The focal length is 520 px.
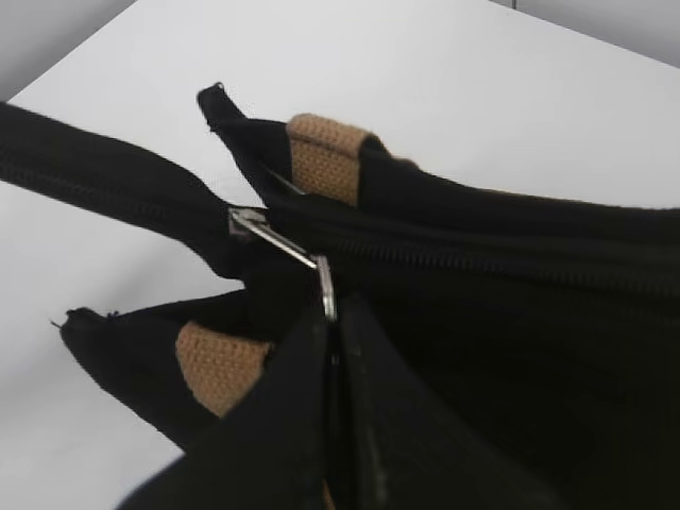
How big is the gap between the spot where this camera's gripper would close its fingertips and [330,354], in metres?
0.023

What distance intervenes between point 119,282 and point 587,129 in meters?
0.338

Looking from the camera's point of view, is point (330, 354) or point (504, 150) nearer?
point (330, 354)

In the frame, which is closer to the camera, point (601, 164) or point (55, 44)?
point (601, 164)

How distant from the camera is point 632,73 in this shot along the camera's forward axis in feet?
1.145

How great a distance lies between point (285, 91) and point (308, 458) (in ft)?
1.310

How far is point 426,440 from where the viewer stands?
0.068m

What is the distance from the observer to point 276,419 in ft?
0.242

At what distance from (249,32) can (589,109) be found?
30.3 cm

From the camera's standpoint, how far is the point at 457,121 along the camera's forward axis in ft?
1.216

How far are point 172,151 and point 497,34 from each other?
0.274 m

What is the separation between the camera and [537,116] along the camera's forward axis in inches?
13.95

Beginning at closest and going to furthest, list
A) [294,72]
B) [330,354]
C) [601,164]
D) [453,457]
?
[453,457] → [330,354] → [601,164] → [294,72]

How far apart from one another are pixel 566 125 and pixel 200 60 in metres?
0.324

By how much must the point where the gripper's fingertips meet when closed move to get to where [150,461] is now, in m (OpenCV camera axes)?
(-0.111, 0.107, 0.186)

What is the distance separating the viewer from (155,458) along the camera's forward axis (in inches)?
12.09

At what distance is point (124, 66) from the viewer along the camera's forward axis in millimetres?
510

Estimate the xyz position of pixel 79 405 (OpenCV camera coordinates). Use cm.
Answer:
(-17.1, 11.0, 34.2)

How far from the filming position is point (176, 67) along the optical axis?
19.18 inches

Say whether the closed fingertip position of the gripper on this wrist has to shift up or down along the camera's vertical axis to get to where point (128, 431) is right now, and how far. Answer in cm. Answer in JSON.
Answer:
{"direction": "down", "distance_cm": 9.4}

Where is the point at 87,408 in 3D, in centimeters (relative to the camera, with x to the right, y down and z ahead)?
(-16.4, 11.1, 33.8)

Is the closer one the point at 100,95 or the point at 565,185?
the point at 565,185

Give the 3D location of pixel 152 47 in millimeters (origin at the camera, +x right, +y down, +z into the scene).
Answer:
(-185, -184, 513)

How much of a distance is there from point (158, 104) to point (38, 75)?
215 millimetres

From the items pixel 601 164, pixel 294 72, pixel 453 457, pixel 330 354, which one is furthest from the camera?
pixel 294 72

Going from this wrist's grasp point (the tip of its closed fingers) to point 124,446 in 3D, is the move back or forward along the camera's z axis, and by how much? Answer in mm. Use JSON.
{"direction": "forward", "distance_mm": 196}

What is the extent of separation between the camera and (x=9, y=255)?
0.426 meters
